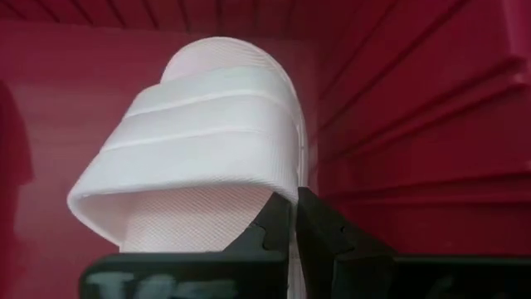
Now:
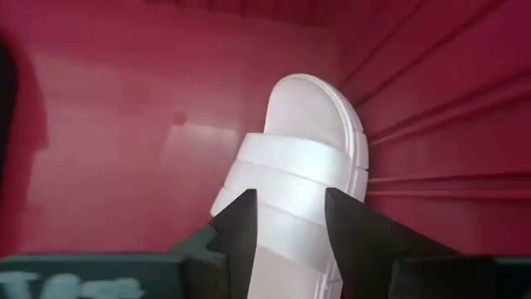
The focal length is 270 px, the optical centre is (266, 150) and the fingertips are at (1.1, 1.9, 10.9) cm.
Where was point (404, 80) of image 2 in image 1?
[389, 80]
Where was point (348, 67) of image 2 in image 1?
[327, 78]
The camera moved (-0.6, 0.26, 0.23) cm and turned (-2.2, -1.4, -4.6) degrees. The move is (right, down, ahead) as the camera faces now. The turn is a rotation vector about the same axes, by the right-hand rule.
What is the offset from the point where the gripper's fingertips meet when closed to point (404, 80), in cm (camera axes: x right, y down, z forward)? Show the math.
Match in image 1: (389, 80)
Lens distortion: small
With the camera's turn undone = (389, 80) rotated by (2.2, 1.4, 4.6) degrees = (404, 79)
Shift in y = 79 − 80 = -1 px, too small to triangulate
Estimated depth ≈ 15.2 cm
Right of the camera = (x − centre x) × depth / focal length = (404 − 266) × 15.2 / 270 = 7.8 cm
Down from the camera = (y − centre y) × depth / focal length = (80 − 150) × 15.2 / 270 = -3.9 cm
From the fingertips = (right, down, depth) − fingertips = (7.8, -3.9, 15.2) − (1.1, 1.9, 10.9) = (6.7, -5.8, 4.3) cm
Would closing now pinch that exact spot? no
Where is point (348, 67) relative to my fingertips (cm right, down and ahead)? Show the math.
Match in image 1: (327, 78)
Lens distortion: small
With the camera's turn undone = (327, 78) rotated by (2.2, 1.4, 4.6) degrees = (341, 72)
Shift in x = 341 − 348 = -7 px, too small to triangulate
Estimated depth ≈ 24.3 cm
Right of the camera = (x − centre x) × depth / focal length = (348 − 266) × 24.3 / 270 = 7.4 cm
Down from the camera = (y − centre y) × depth / focal length = (67 − 150) × 24.3 / 270 = -7.5 cm
From the fingertips = (right, down, depth) − fingertips = (7.4, -7.5, 24.3) − (1.1, 1.9, 10.9) = (6.3, -9.4, 13.4) cm
Would closing now pinch that exact spot? no
